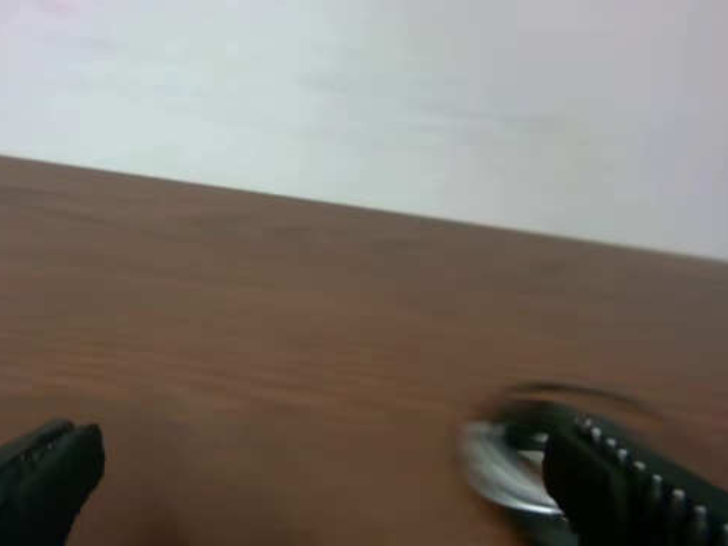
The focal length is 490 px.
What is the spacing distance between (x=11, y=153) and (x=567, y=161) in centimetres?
67.2

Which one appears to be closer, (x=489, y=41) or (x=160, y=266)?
(x=160, y=266)

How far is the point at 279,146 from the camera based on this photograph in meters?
0.58

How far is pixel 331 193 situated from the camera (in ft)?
2.03

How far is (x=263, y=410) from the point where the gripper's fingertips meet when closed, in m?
0.23

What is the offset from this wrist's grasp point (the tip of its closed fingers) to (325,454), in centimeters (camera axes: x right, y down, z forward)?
(-1.6, 7.6, 20.2)

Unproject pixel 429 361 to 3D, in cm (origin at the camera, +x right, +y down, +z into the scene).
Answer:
(5.2, 7.1, 39.9)

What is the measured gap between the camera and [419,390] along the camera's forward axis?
0.37 m

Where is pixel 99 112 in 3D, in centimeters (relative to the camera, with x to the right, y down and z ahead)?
(-29.3, -17.7, 52.2)

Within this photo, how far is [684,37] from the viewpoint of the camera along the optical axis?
59.1cm

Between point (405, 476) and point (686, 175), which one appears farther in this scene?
point (686, 175)

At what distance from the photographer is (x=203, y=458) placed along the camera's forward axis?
272 mm

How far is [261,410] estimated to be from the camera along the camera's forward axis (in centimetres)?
31.3

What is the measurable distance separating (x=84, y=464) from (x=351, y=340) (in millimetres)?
318

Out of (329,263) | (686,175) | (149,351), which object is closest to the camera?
(149,351)

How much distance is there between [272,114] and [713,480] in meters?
0.52

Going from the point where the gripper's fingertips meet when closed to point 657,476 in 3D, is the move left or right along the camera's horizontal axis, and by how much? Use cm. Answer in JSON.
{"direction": "right", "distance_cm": 5.0}

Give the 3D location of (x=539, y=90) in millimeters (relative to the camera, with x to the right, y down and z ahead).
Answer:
(205, -215, 594)

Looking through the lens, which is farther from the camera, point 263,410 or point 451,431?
point 451,431

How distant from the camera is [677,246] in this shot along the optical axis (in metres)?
0.75

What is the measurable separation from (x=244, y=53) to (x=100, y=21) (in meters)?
0.15

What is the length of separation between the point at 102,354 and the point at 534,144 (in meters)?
0.54

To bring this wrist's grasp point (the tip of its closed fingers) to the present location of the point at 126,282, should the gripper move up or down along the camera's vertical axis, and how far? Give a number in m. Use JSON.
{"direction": "up", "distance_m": 0.026}

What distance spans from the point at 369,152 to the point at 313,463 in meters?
0.40

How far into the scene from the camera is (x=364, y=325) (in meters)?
0.42

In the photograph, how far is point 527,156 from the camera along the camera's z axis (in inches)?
25.08

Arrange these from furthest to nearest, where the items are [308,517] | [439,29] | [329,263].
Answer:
[439,29]
[329,263]
[308,517]
